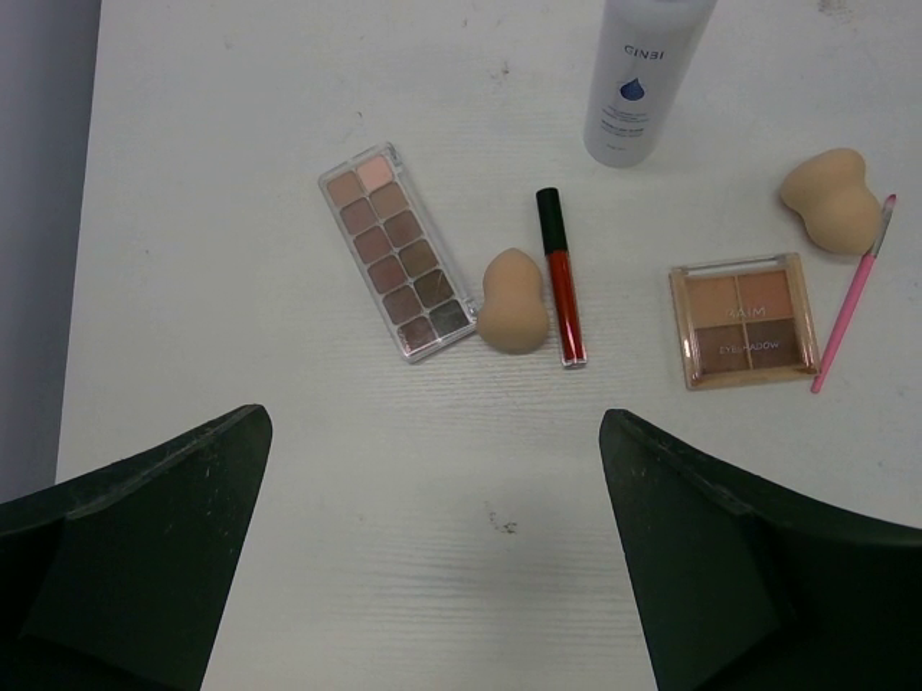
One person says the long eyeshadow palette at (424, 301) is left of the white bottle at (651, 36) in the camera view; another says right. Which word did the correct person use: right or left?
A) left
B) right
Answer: A
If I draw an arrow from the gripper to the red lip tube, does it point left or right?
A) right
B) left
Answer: A
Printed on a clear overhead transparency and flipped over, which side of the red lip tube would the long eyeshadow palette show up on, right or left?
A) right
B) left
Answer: A
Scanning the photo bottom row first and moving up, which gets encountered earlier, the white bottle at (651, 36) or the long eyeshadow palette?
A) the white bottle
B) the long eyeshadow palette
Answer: B
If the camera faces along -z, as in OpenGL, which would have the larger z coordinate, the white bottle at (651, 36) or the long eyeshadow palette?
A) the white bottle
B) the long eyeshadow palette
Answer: A
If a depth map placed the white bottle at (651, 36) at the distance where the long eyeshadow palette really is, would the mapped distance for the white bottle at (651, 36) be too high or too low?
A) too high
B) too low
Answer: A
